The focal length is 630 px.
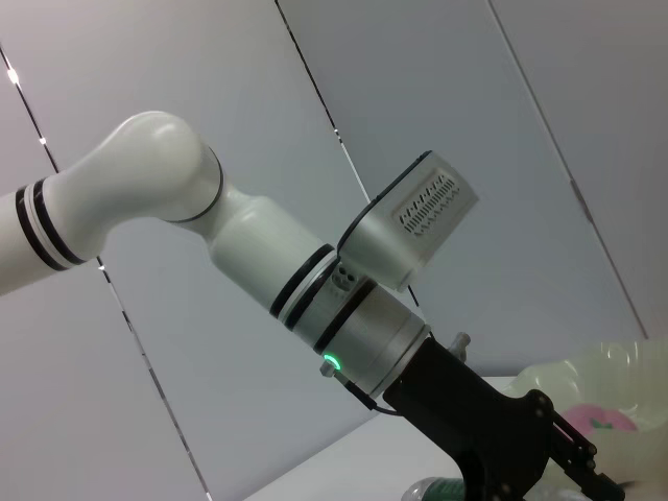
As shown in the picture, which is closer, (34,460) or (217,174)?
(217,174)

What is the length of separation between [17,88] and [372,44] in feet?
1.532

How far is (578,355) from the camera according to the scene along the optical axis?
24.02 inches

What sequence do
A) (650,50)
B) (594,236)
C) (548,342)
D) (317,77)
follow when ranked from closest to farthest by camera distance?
(650,50) < (594,236) < (548,342) < (317,77)

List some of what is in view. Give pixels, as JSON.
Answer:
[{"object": "pink peach", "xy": [590, 421]}]

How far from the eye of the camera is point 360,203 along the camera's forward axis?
993mm

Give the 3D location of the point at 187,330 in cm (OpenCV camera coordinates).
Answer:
(-21.0, 10.7, 86.8)

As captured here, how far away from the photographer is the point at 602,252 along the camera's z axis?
2.110ft

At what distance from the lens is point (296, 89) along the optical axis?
982 millimetres

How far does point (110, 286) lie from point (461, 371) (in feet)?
1.923

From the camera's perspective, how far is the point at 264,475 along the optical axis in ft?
2.883

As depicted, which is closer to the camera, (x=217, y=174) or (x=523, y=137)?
(x=217, y=174)

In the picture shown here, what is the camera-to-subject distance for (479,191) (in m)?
0.762

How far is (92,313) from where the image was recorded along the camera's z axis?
2.710 ft

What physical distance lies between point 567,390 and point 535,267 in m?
0.177

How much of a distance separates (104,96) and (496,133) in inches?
20.92

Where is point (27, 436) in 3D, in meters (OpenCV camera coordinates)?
(-0.382, 0.225, 0.778)

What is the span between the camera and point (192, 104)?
91.8 cm
